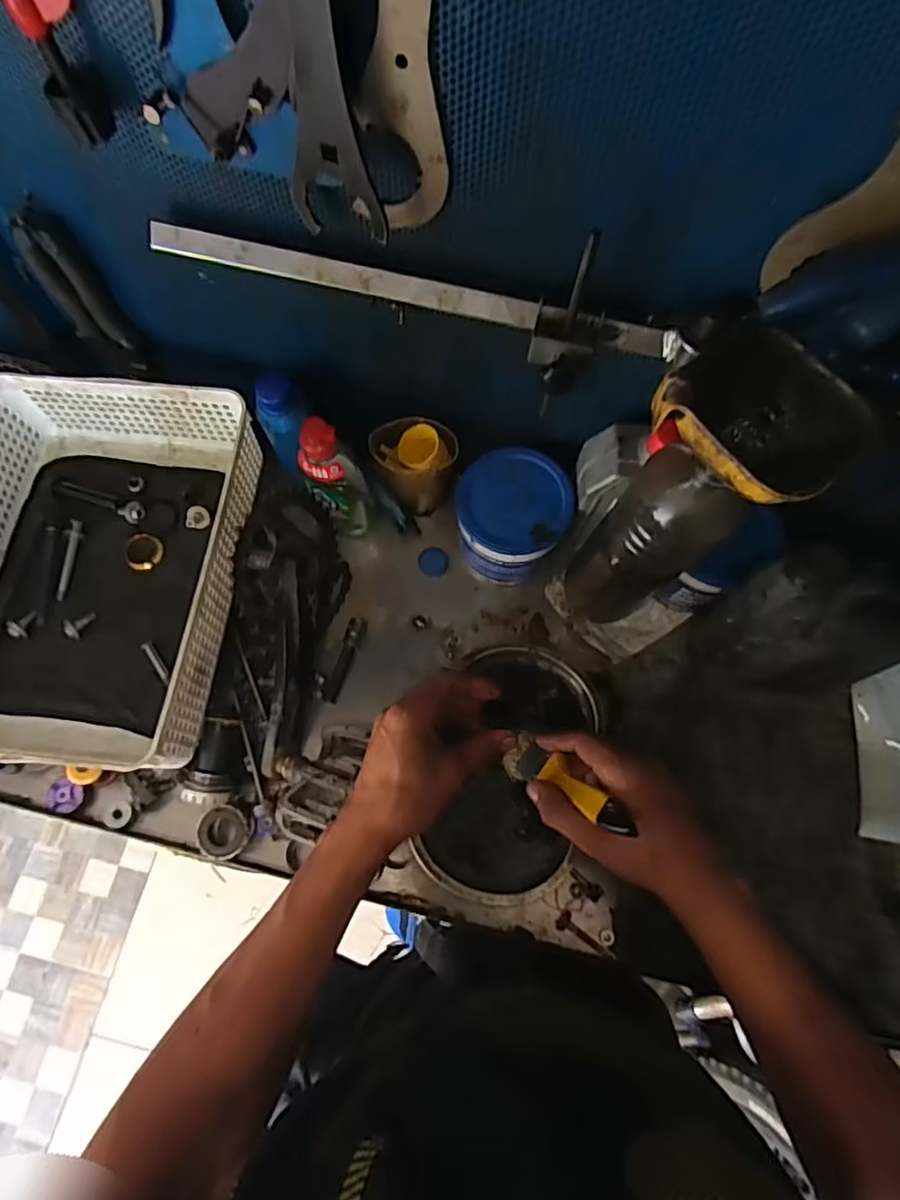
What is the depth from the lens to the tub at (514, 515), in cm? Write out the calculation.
Edges: (513, 447), (513, 583)
Physical size across the line of sight: about 13.1 cm
Size in pixels = 583 - 447 = 136 px
Focal length: about 610 px
Distance from the camera = focal length * physical size / size in pixels = 610 * 13.1 / 136 = 58.8 cm
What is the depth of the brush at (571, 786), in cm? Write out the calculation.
Edges: (511, 752), (635, 826)
Physical size across the line of sight: about 11.4 cm
Size in pixels = sqrt((635 - 511)^2 + (826 - 752)^2) = 144 px
Distance from the camera = focal length * physical size / size in pixels = 610 * 11.4 / 144 = 48.3 cm
